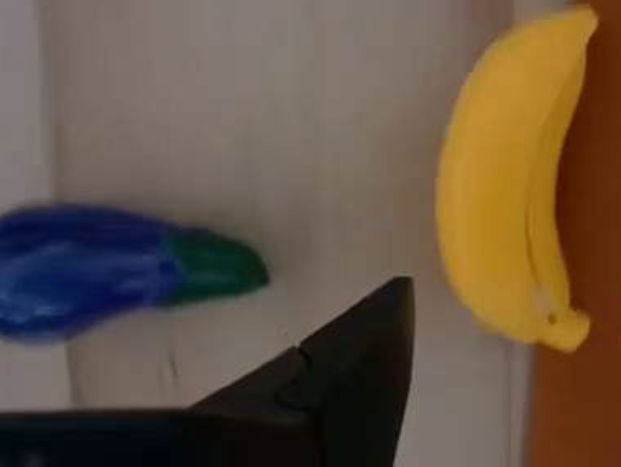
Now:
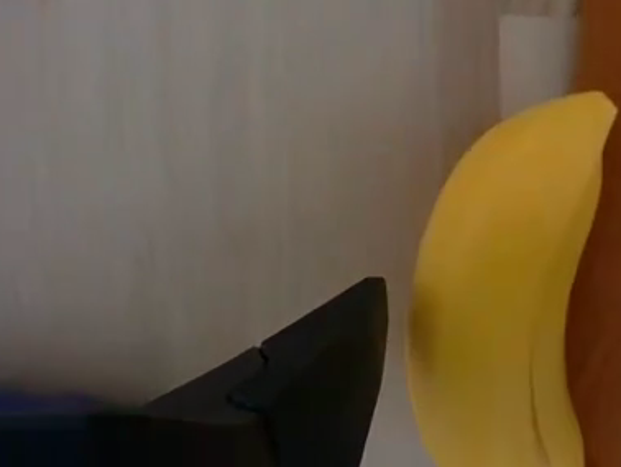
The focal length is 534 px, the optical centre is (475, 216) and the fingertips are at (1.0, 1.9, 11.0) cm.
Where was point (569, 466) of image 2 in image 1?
[557, 297]
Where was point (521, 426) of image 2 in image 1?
[520, 257]
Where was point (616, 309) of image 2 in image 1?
[597, 195]
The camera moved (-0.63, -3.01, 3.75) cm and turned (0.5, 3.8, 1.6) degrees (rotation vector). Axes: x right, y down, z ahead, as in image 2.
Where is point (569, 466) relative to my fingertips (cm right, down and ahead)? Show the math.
Match in image 1: (557, 297)
Lens distortion: small
Without the rotation = (557, 297) rotated by (-0.5, -3.8, -1.6) degrees = (523, 299)
Parallax in y = 299 - 466 = -167 px
Pixels from centre = 299 - 216 = 83 px
Depth = (focal length * move down - pixels from centre * move ahead) / parallax = (534 * (-3.01) - 83 * 3.75) / (-167) = (-1607.34 - 311.25) / (-167) = -1918.59 / (-167) = 11.5 cm
Right of the camera = (x - centre x) * depth / focal length = (569 - 475) * 11.5 / 534 = 2.0 cm
Down from the camera = (y - centre y) * depth / focal length = (466 - 216) * 11.5 / 534 = 5.4 cm
From the fingertips = (right, down, depth) - fingertips = (2.0, 5.4, 11.5) - (1.0, 1.9, 11.0) = (1.0, 3.5, 0.5) cm
Would the fingertips close on that exact spot? no
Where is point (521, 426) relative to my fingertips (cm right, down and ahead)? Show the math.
Match in image 1: (520, 257)
Lens distortion: small
Without the rotation = (520, 257) rotated by (-0.5, -3.8, -1.6) degrees = (486, 261)
Parallax in y = 261 - 426 = -165 px
Pixels from centre = 261 - 216 = 45 px
Depth = (focal length * move down - pixels from centre * move ahead) / parallax = (534 * (-3.01) - 45 * 3.75) / (-165) = (-1607.34 - 168.75) / (-165) = -1776.09 / (-165) = 10.8 cm
Right of the camera = (x - centre x) * depth / focal length = (521 - 475) * 10.8 / 534 = 0.9 cm
Down from the camera = (y - centre y) * depth / focal length = (426 - 216) * 10.8 / 534 = 4.2 cm
From the fingertips = (right, down, depth) - fingertips = (0.9, 4.2, 10.8) - (1.0, 1.9, 11.0) = (-0.1, 2.3, -0.2) cm
Would the fingertips close on that exact spot? no
